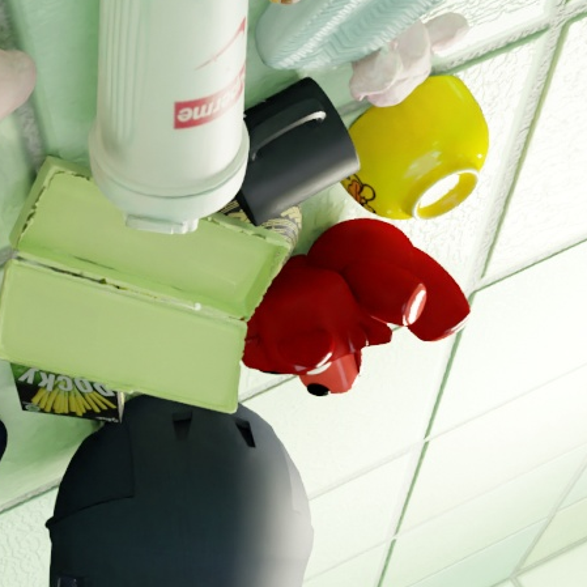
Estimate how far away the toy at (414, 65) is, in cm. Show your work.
Endpoints: (352, 98), (467, 22)
Real span: about 9.0 cm
Span in pixels = sqrt((467 - 352)^2 + (98 - 22)^2) = 138 px
Focal length: about 1200 px
Depth = focal length * real span / span in pixels = 1200 * 9.0 / 138 = 78.3 cm
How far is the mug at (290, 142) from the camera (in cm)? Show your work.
Endpoints: (235, 199), (349, 134)
Real span: about 8.5 cm
Span in pixels = sqrt((349 - 235)^2 + (199 - 134)^2) = 131 px
Depth = focal length * real span / span in pixels = 1200 * 8.5 / 131 = 77.9 cm
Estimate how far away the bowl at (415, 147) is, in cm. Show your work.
Endpoints: (348, 132), (488, 132)
Real span: about 10.4 cm
Span in pixels = 488 - 348 = 140 px
Depth = focal length * real span / span in pixels = 1200 * 10.4 / 140 = 89.1 cm
